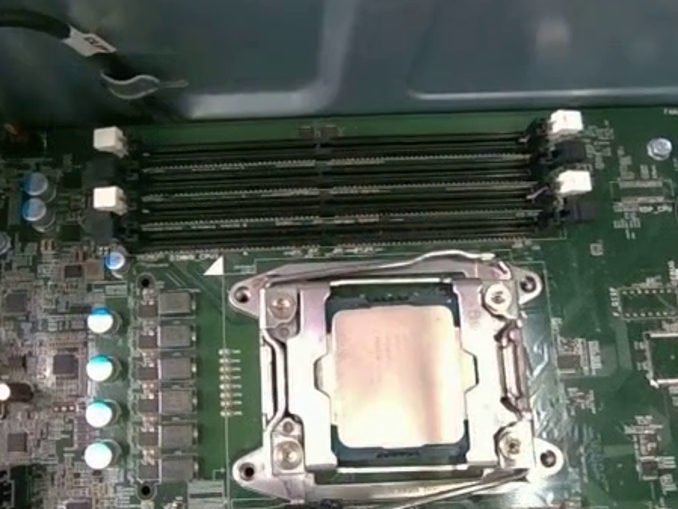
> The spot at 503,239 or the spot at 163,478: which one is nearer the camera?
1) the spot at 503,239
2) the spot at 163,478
2
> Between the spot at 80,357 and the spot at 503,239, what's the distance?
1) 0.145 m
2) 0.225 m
1
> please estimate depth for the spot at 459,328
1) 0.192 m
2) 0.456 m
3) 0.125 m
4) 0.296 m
1
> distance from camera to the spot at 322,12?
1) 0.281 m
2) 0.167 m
2
